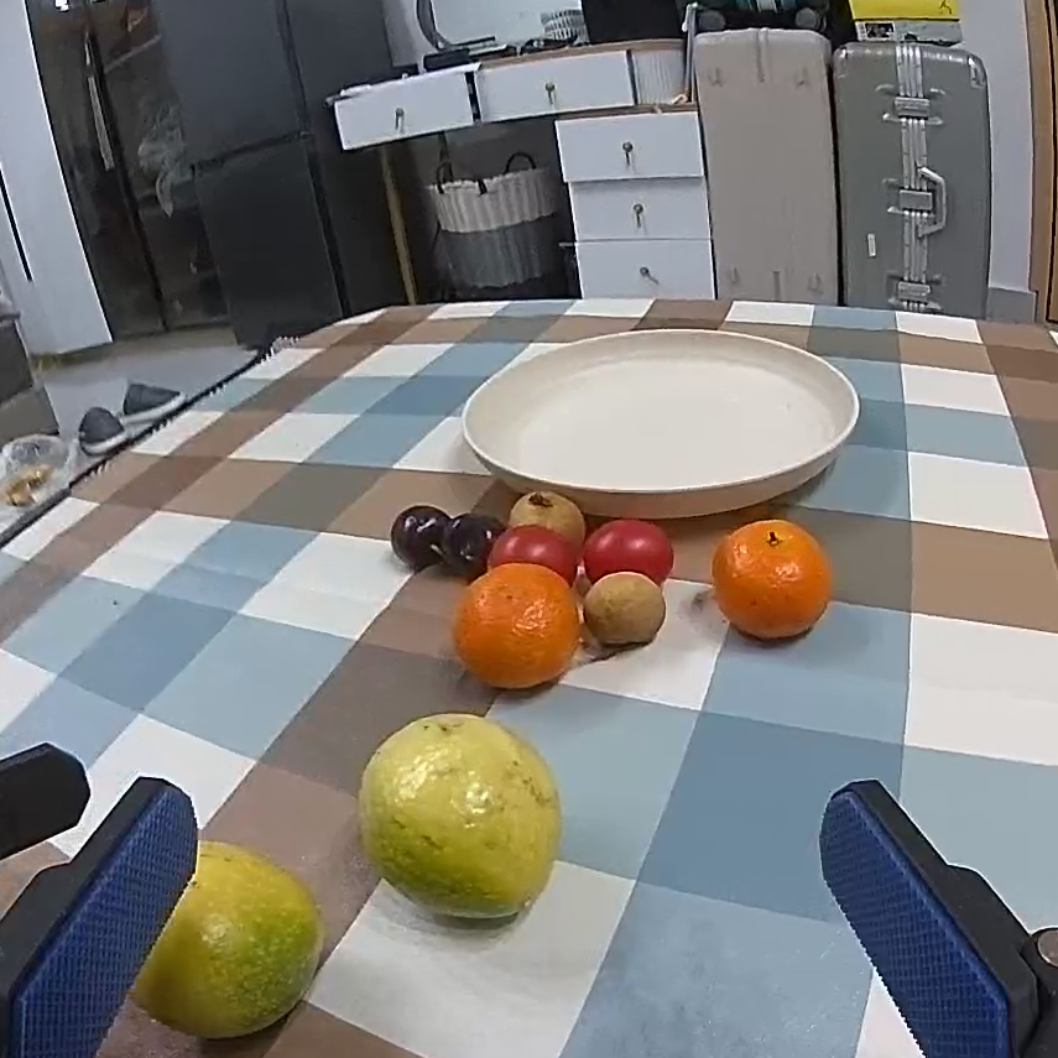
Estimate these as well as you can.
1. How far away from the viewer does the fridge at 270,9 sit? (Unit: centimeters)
The depth is 163.5 centimeters.
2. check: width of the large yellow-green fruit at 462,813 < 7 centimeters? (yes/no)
yes
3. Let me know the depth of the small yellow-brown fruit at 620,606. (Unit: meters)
Roughly 0.252 meters from the viewpoint.
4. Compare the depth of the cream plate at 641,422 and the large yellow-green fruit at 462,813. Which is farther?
The cream plate is the more distant one.
